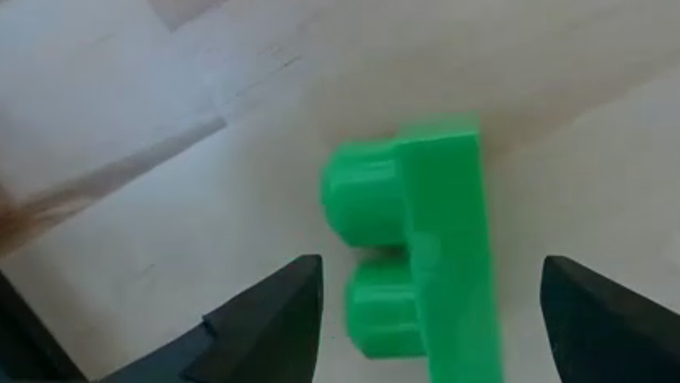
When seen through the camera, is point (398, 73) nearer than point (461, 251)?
No

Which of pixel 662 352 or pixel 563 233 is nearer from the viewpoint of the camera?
pixel 662 352

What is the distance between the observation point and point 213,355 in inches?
2.61

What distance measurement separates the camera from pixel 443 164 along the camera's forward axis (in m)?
0.116

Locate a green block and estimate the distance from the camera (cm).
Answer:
(421, 255), 12.4 cm

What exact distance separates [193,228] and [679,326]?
0.128 meters

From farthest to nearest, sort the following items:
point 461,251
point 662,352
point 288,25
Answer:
point 288,25, point 461,251, point 662,352

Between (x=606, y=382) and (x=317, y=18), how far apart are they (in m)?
0.108

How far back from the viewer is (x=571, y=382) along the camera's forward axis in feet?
0.293

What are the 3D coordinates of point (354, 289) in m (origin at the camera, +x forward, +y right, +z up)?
(0.139, 0.004, -0.026)

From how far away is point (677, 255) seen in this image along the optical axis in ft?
0.486

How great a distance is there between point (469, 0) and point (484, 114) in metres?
0.030

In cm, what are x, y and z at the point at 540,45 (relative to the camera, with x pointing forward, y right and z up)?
(13.7, 5.3, 3.9)

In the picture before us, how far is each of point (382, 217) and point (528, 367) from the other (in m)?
0.078

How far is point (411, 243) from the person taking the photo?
0.404 feet

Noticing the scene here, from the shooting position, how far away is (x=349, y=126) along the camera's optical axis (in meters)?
0.148

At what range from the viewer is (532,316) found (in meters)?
0.158

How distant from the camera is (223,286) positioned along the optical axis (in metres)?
0.166
